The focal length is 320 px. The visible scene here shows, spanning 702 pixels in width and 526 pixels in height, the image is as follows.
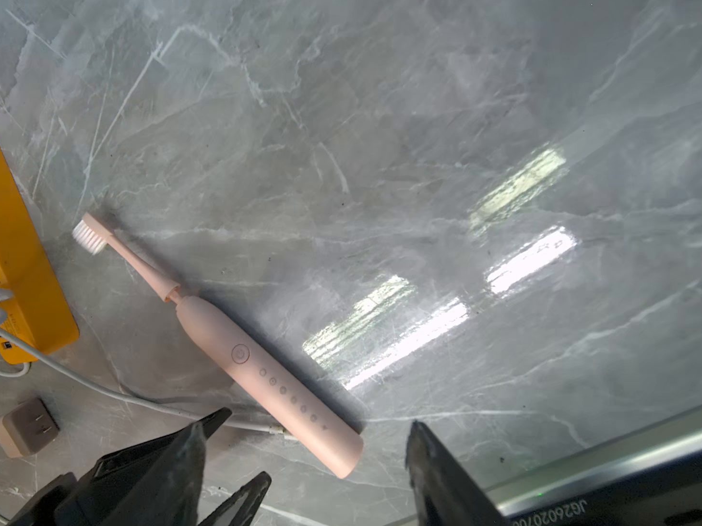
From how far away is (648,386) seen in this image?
16.8cm

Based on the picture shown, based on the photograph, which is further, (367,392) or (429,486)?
(367,392)

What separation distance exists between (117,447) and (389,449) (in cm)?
24.7

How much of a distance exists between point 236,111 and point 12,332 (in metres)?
0.23

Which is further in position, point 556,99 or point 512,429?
point 512,429

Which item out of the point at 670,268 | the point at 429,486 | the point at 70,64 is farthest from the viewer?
the point at 70,64

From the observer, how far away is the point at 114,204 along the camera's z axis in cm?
19.5

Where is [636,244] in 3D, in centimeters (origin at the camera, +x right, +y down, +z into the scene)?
(11.6, -0.7, 15.1)

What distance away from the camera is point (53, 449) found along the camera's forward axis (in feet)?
0.96

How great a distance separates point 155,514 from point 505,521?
0.07 m

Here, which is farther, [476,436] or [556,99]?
[476,436]

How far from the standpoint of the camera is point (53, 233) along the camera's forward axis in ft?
0.69

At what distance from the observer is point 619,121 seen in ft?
0.46

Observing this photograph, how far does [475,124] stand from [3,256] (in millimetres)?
303

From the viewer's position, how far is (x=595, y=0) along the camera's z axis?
5.12 inches

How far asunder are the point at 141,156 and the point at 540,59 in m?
0.21

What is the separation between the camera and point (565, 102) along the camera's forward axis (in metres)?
0.14

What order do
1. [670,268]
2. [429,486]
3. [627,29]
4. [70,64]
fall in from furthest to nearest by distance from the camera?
1. [70,64]
2. [670,268]
3. [627,29]
4. [429,486]

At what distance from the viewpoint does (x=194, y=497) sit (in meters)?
0.08

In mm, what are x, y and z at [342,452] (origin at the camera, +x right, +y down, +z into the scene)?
(-6, 101, 188)

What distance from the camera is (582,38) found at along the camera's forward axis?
0.13 meters

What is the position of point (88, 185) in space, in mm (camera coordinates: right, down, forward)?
(-178, -49, 195)

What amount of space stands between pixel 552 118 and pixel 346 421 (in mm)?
183
